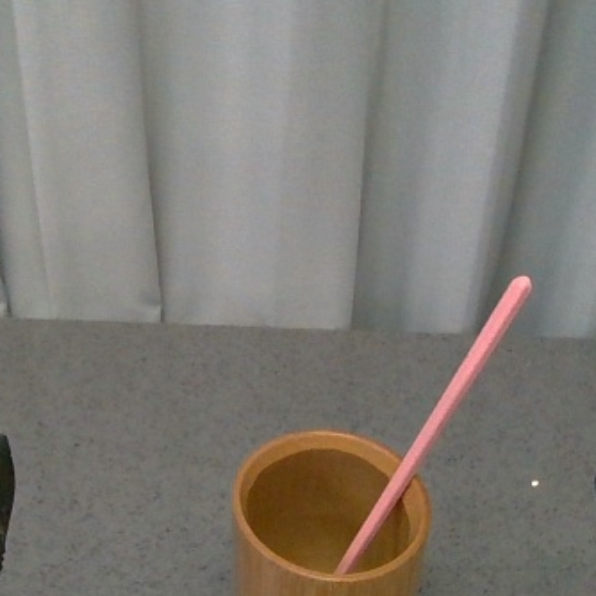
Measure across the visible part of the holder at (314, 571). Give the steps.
Real size ~ 7.3 cm
Edges: (238, 571), (420, 571)
Size in the image = 420 - 238 = 182 px
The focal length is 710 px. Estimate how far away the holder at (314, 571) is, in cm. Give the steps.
Distance from the camera = focal length * real size / size in the image = 710 * 7.3 / 182 = 28.5 cm
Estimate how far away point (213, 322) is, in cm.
64.9
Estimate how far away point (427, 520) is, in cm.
28.4
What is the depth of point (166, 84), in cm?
55.4
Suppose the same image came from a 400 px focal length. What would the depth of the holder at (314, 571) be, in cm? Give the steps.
Distance from the camera = focal length * real size / size in the image = 400 * 7.3 / 182 = 16.0 cm
